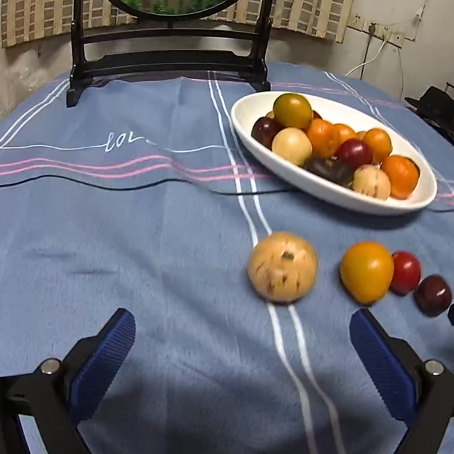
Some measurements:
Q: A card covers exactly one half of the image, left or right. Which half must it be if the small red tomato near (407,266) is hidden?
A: right
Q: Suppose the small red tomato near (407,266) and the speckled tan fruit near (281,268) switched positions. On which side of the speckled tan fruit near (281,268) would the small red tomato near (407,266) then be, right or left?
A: left
